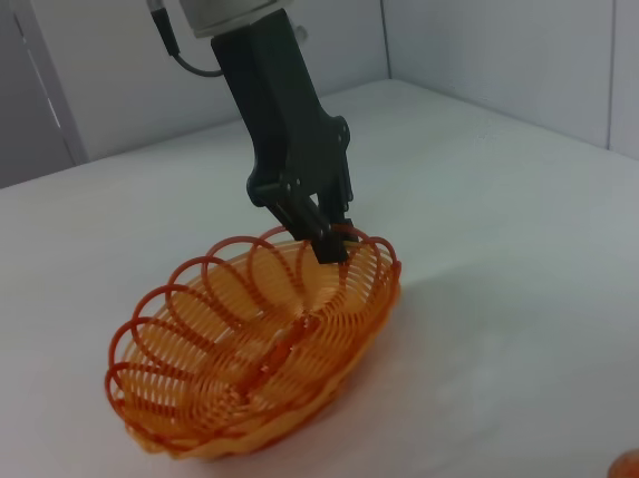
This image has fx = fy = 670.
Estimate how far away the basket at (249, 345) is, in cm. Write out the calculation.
Actual span ≈ 17.4 cm
Edges: (135, 438), (368, 236)
Span in the image = √((368 - 135)² + (438 - 236)²) = 308 px
Depth = focal length · actual span / span in the image = 670 · 17.4 / 308 = 37.9 cm
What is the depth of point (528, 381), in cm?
34.8
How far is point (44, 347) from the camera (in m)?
0.45
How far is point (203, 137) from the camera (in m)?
0.80
